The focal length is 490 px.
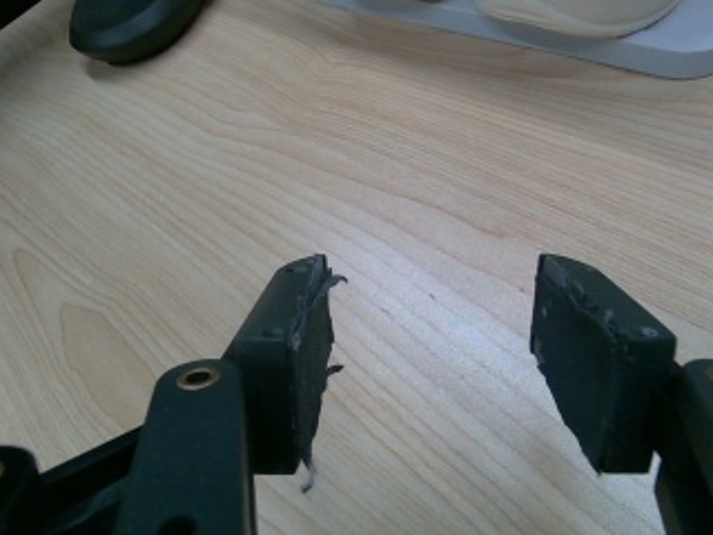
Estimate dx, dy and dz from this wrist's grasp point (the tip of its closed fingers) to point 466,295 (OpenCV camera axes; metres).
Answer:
(0.021, 0.003, 0.055)

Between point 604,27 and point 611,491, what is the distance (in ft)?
0.543

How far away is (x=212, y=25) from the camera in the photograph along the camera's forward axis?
0.322m

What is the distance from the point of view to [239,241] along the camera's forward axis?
0.214 metres

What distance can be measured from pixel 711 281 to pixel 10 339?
27.9 centimetres

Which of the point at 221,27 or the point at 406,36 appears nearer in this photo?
the point at 406,36

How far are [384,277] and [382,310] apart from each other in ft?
0.045

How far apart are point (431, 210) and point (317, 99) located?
0.325 feet

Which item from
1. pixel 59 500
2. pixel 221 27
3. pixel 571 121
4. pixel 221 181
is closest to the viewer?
pixel 59 500

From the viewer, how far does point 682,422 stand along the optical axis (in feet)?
0.204

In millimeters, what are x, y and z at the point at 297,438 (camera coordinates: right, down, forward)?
(-9, 26, 76)

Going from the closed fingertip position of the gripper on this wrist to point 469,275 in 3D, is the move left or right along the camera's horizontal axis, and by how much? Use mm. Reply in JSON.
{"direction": "right", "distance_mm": 23}

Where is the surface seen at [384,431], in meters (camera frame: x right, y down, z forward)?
(0.009, 0.052, 0.152)

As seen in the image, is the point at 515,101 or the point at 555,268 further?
the point at 515,101

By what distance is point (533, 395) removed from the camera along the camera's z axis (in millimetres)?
143

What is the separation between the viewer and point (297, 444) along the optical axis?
0.076 metres

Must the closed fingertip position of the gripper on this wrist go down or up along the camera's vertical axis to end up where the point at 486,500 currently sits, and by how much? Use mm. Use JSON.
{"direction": "down", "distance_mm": 59}

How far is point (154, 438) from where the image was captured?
0.060 meters

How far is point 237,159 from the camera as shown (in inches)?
9.57

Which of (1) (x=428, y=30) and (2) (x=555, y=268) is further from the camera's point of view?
(1) (x=428, y=30)

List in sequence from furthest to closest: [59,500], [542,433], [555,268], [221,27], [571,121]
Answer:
[221,27], [571,121], [542,433], [555,268], [59,500]

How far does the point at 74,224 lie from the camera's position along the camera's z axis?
0.842ft

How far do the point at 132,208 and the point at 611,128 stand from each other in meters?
0.222

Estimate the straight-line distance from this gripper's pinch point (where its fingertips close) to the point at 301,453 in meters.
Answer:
0.049

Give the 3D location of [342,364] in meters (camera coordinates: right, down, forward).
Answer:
(-0.005, 0.033, 0.168)

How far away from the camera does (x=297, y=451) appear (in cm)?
7.6

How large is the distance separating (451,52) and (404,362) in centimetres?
15.9
